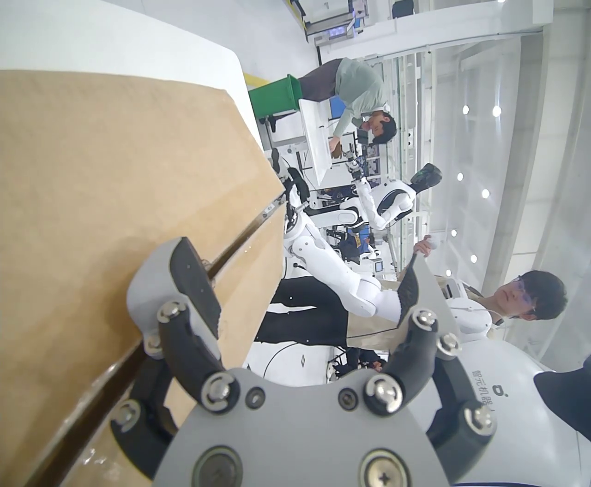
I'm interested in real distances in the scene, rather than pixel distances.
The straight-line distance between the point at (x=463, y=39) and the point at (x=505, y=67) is 0.92 metres.
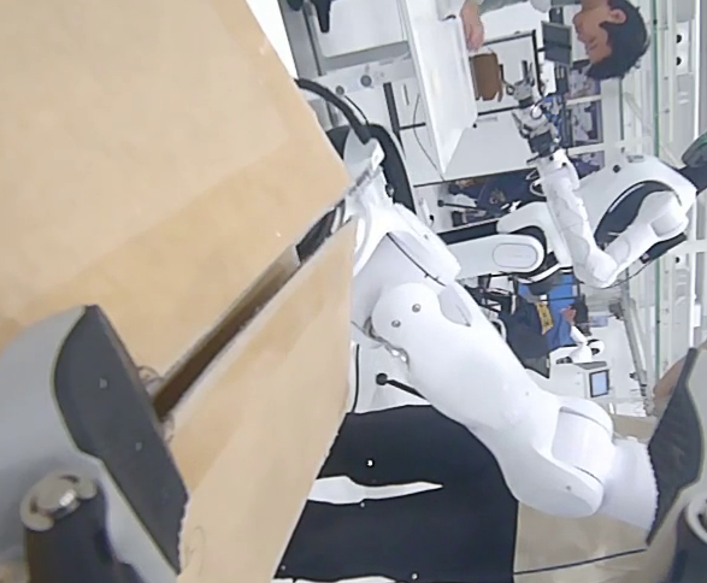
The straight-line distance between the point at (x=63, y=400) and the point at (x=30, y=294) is 0.05 metres.
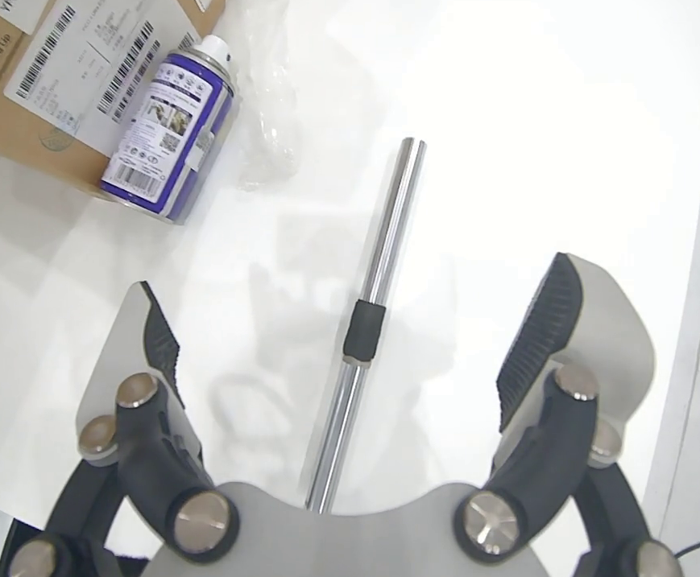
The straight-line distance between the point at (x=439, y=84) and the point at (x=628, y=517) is 0.24 metres.
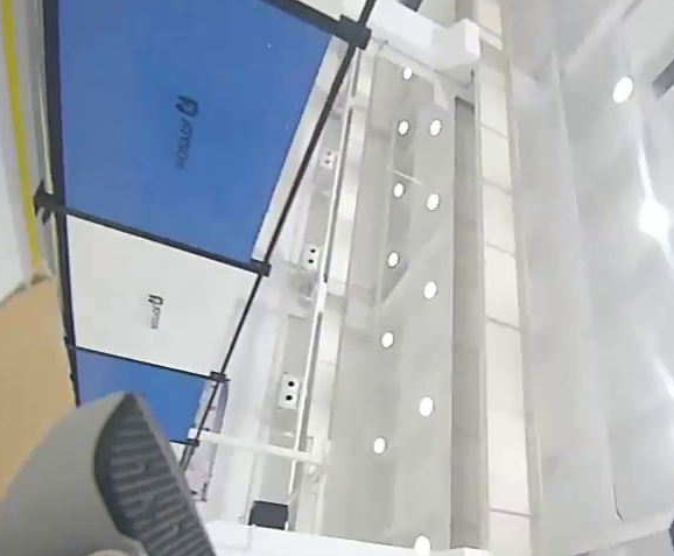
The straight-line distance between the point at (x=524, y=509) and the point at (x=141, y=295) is 3.93 metres.
